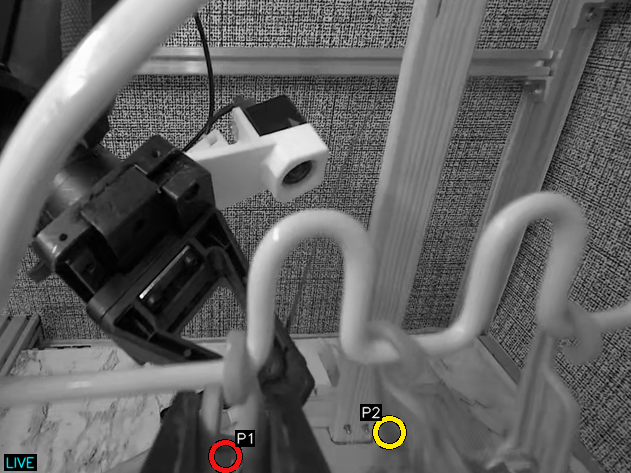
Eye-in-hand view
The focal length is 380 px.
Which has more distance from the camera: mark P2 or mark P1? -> Mark P2
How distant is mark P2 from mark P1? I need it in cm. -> Roughly 4.9 centimeters
